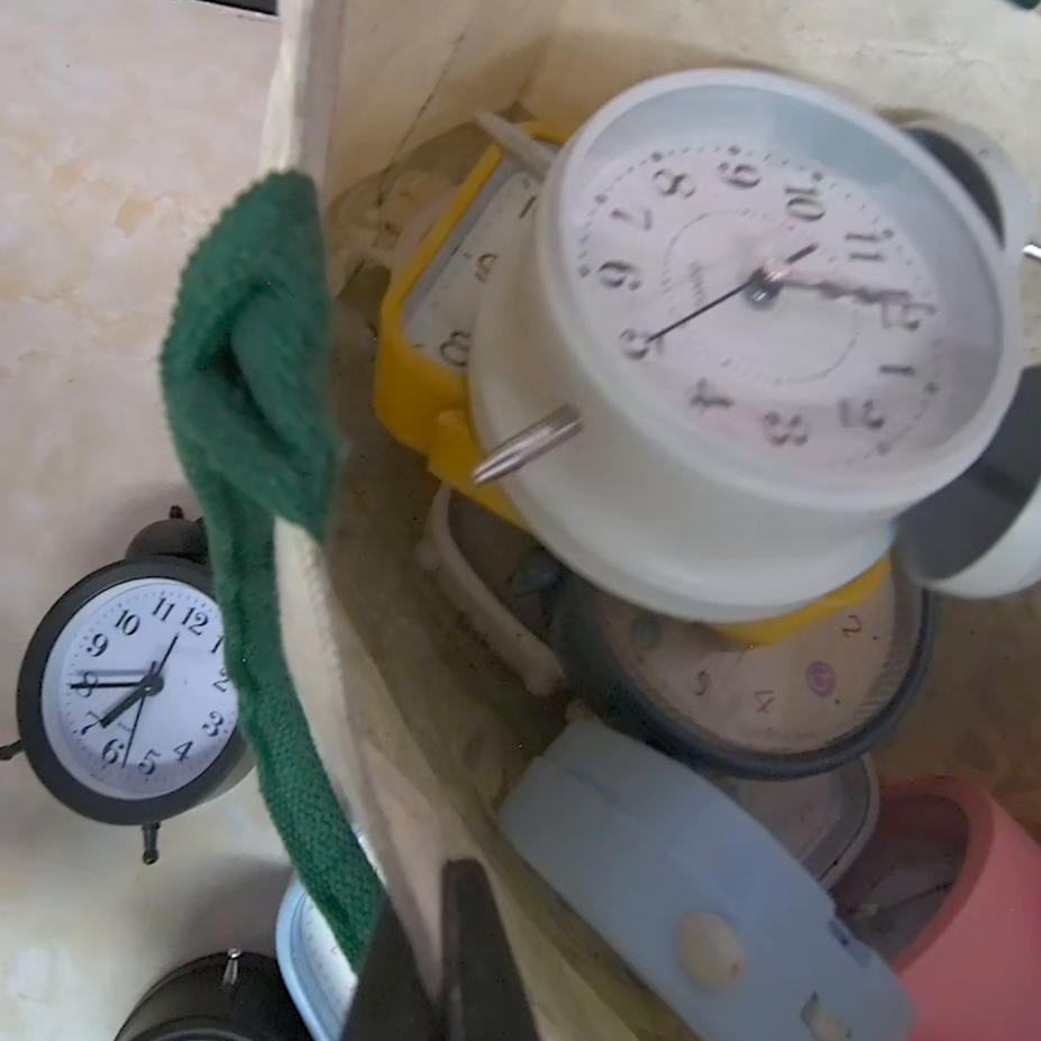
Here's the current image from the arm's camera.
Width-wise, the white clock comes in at one hundred ten millimetres.
